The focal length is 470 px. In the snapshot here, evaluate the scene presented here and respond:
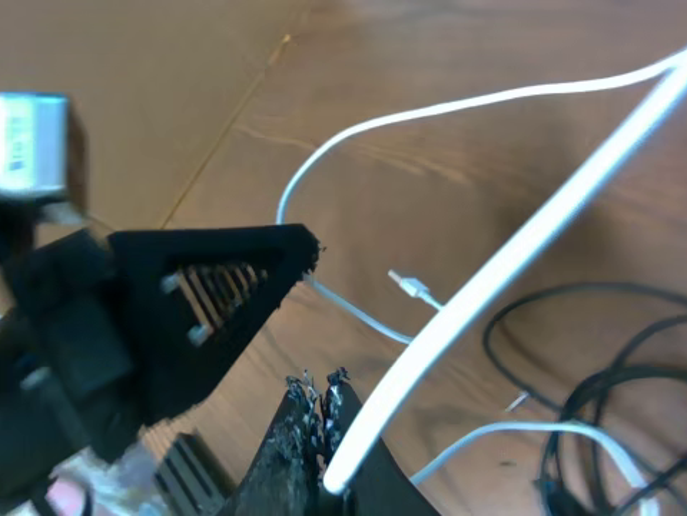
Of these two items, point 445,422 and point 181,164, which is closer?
point 445,422

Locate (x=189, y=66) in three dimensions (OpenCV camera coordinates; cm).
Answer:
(-24.8, -30.8, 72.8)

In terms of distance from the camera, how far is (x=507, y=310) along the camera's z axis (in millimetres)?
390

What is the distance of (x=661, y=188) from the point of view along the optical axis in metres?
0.367

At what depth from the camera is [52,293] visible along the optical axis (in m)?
0.124

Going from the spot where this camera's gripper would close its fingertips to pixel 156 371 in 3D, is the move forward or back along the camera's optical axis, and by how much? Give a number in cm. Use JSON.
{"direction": "forward", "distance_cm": 5.2}

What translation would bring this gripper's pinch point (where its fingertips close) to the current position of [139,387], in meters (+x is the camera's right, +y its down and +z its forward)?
(-0.057, 0.007, 0.049)

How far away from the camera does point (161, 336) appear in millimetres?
149

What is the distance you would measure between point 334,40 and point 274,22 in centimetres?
14.0

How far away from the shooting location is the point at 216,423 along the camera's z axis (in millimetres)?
511

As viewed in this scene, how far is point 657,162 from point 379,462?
0.406m

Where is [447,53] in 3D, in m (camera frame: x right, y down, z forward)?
(0.125, -0.247, 0.570)

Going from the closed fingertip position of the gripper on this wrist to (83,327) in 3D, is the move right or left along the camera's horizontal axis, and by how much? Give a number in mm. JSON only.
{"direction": "left", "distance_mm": 66}

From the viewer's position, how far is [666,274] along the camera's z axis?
0.340m

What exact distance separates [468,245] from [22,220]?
361 millimetres

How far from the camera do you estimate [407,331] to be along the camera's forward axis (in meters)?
0.432

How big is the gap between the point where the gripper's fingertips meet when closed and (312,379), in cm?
37.6

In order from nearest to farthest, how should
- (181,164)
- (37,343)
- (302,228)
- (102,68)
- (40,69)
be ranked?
1. (37,343)
2. (302,228)
3. (40,69)
4. (102,68)
5. (181,164)

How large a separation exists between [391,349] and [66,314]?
337 mm

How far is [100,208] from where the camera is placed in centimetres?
70.4

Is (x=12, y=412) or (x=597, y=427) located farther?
(x=597, y=427)

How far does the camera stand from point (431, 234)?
465 mm

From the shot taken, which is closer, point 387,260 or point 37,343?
point 37,343

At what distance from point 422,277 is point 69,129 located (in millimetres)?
341

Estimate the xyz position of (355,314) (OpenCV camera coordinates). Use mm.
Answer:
(11, 57, 471)

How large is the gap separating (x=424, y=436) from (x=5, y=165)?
0.342 metres

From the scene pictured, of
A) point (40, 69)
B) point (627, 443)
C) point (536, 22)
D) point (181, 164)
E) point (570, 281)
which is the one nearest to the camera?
point (627, 443)
